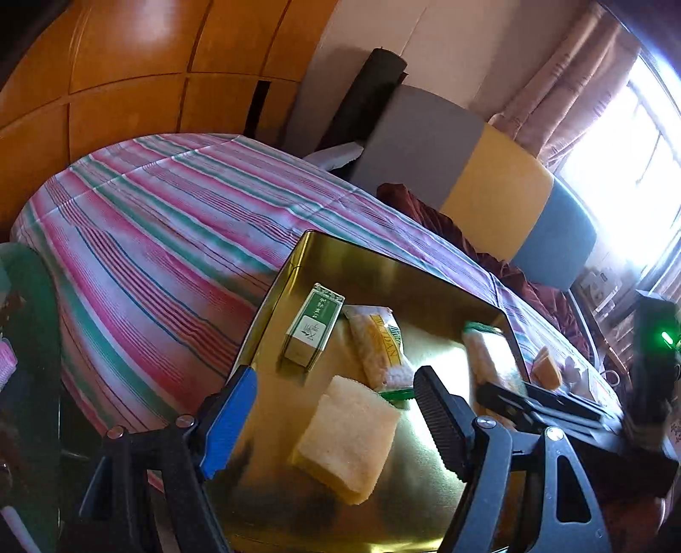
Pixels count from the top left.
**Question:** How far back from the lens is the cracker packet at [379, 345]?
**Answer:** 22.2cm

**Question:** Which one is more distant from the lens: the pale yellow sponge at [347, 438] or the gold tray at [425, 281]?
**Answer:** the gold tray

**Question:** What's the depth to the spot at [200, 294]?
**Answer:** 22.6cm

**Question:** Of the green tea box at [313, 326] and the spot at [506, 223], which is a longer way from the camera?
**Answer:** the spot at [506, 223]

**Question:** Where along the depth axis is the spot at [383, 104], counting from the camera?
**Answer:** 85.3cm

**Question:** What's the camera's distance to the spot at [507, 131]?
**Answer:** 79.8cm

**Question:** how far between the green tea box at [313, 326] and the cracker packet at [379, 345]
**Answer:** 6.0cm

